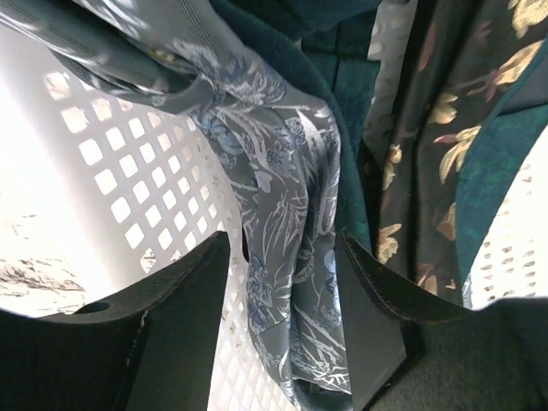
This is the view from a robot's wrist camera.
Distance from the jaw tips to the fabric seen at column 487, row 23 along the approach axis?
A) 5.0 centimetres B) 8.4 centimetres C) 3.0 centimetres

A

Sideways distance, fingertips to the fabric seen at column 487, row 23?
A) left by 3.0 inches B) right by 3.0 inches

B

